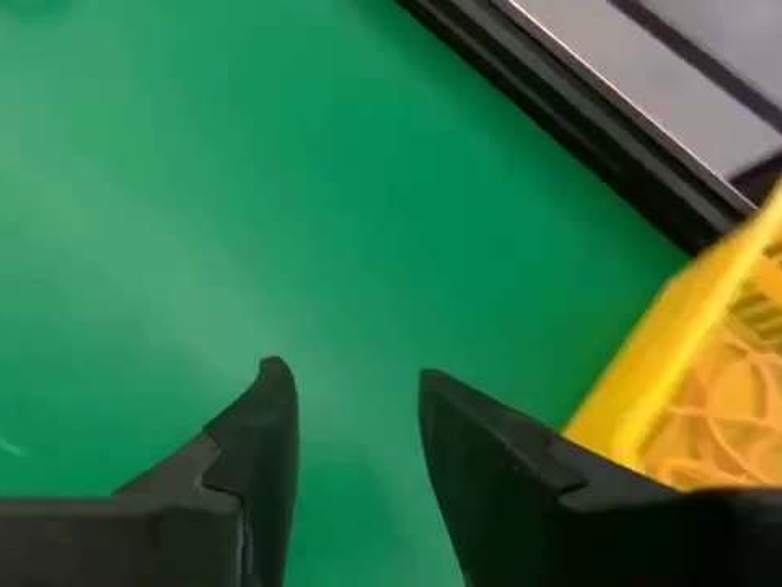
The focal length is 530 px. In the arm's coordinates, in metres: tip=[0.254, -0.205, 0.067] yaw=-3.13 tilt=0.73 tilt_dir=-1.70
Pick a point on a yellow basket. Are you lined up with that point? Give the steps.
Yellow basket: pixel (702, 413)
Going straight down, the gripper lands at: (321, 425)
Gap right in the picture ≈ 0.137 m
Gap up in the picture ≈ 0.006 m
Picture right, in the arm's axes = (cos(yaw), sin(yaw)) = (cos(-3.13), sin(-3.13)) = (-1.000, -0.012)
Picture up, in the arm's axes = (-sin(yaw), cos(yaw)) = (0.012, -1.000)
Move = gap right × picture right + gap up × picture up = 0.137 × (-1.000, -0.012) + 0.006 × (0.012, -1.000) = (-0.137, -0.008) m
Target = tip + move = (0.254, -0.205) + (-0.137, -0.008) = (0.117, -0.213) m
Distance to move = √((-0.137)² + (-0.008)²) = 0.137 m
Lined up (within 0.02 m)? 0.137 ≥ 0.02, so no
